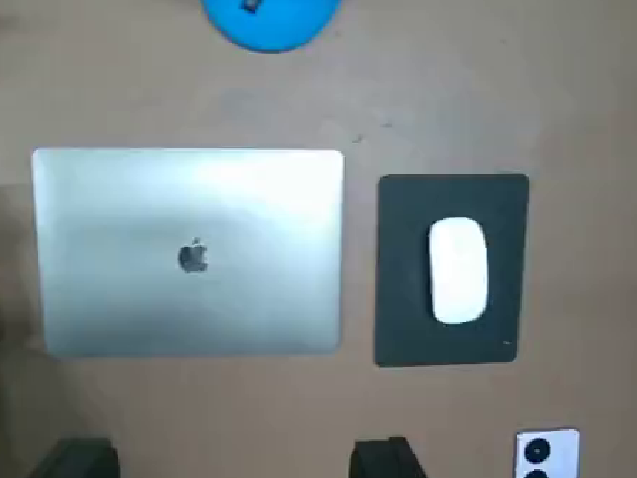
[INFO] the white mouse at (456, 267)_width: 0.059 meters
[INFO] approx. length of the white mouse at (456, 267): 0.111 meters
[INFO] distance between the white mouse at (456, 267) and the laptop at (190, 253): 0.274 meters
